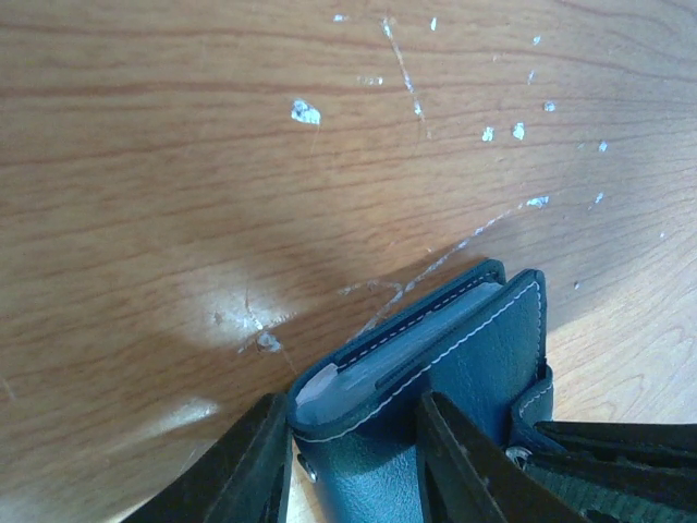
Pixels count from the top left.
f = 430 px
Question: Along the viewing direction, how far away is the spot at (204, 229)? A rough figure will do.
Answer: Approximately 0.08 m.

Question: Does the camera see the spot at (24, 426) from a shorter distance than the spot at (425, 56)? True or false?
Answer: True.

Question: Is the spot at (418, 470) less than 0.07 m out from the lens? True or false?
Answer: False.

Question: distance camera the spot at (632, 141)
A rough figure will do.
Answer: Approximately 0.15 m.

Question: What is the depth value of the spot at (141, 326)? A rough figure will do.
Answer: Approximately 0.07 m.

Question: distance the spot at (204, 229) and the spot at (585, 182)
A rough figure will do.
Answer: Approximately 0.12 m.

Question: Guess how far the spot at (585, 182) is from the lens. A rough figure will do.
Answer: Approximately 0.14 m.

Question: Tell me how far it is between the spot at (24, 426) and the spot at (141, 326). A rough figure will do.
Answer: Approximately 0.02 m.

